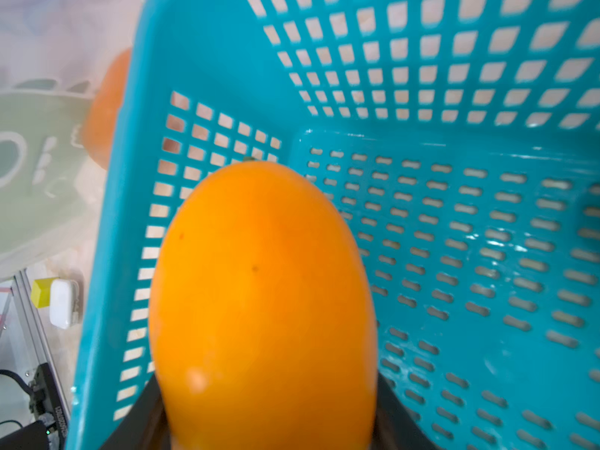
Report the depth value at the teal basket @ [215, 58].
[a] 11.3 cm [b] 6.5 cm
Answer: a
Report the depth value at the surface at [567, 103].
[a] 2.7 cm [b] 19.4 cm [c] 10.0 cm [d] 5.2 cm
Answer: c
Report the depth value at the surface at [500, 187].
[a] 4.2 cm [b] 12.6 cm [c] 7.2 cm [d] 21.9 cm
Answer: b
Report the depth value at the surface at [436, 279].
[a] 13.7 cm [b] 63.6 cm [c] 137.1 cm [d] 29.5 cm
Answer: a
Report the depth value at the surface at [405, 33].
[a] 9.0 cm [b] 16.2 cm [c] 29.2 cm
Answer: a
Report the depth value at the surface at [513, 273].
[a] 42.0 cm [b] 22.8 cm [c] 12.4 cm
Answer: c
